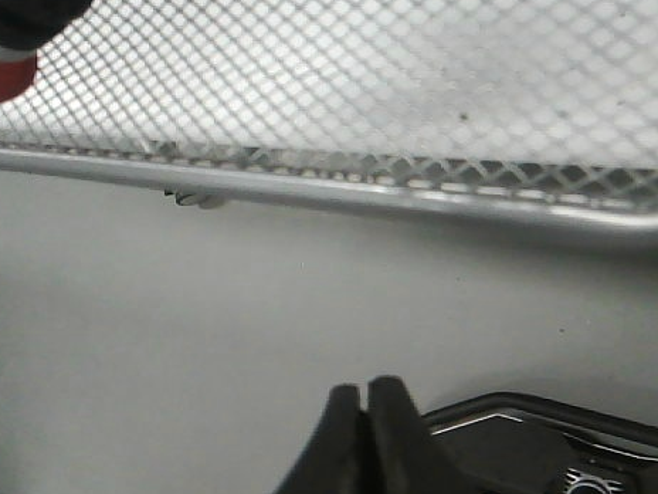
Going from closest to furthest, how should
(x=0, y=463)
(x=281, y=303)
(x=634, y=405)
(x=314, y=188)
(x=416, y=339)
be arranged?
1. (x=314, y=188)
2. (x=634, y=405)
3. (x=416, y=339)
4. (x=281, y=303)
5. (x=0, y=463)

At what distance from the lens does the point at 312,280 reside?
1178 millimetres

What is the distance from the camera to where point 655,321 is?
88.4cm

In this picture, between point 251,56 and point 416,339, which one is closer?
point 251,56

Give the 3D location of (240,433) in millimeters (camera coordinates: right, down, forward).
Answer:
(-158, 333, 1259)

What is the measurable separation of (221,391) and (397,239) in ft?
1.476

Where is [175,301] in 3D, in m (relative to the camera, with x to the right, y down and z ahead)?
(-0.291, 0.104, 1.342)

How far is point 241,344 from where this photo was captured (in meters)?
1.259

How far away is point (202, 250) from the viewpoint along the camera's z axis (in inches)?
51.38

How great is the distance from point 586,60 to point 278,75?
106 mm

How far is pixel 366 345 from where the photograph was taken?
112.4 cm

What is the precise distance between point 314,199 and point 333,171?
2.6 centimetres

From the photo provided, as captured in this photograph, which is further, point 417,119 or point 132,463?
point 132,463

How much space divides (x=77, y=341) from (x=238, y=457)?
1.513 ft

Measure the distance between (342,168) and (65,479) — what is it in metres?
1.467

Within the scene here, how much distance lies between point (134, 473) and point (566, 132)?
136.4 centimetres

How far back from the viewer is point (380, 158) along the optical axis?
0.231 meters

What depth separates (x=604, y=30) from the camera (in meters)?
0.191

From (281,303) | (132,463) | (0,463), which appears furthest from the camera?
(0,463)

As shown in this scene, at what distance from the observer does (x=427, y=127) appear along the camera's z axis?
22.0 centimetres

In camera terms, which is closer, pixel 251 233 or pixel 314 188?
pixel 314 188

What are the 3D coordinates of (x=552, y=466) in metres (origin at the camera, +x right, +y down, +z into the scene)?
(0.263, 0.258, 0.816)

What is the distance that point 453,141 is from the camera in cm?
21.7
